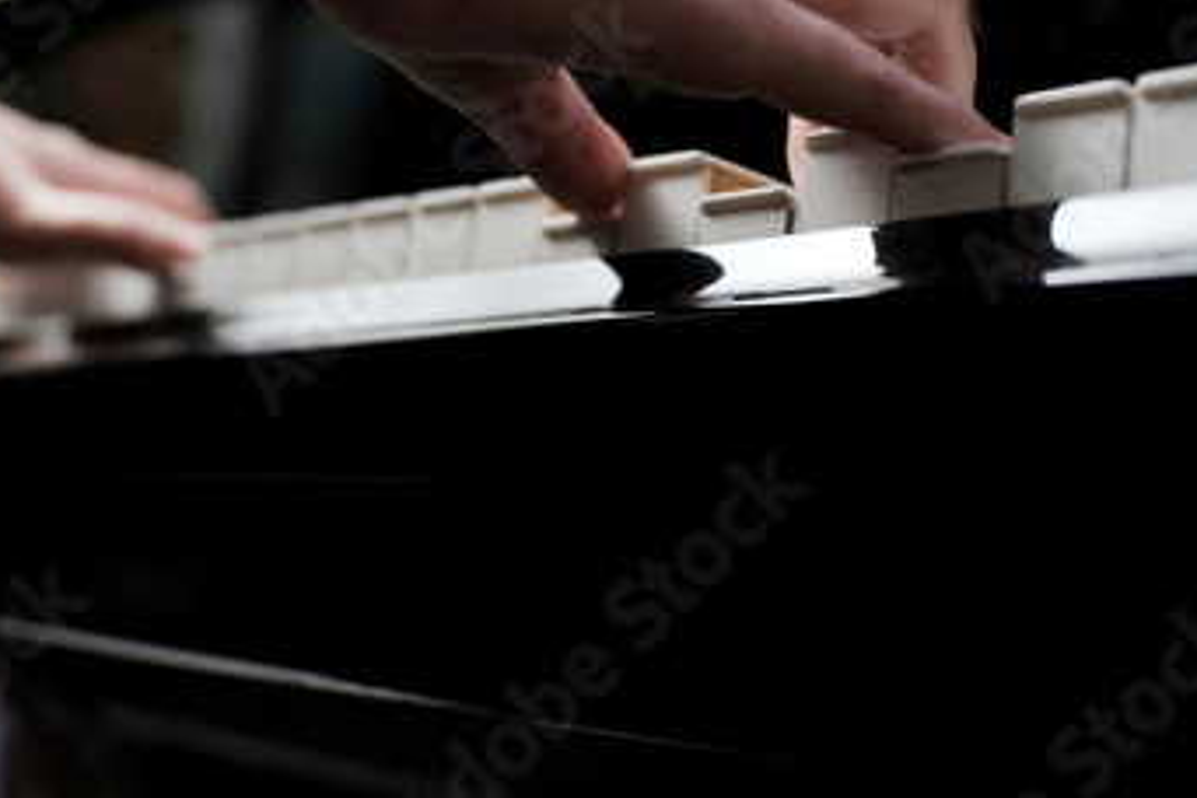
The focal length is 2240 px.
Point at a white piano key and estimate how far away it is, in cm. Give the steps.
Position in the image: (677, 197)
Edges: (617, 232), (736, 166)
Size in the image = sqrt((736 - 617)^2 + (232 - 166)^2) = 136 px
Physical size ≈ 2.9 cm
Depth = focal length * physical size / size in the image = 2240 * 2.9 / 136 = 47.8 cm
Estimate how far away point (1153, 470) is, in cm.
38.9
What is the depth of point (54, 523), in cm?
68.7
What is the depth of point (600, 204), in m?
0.49
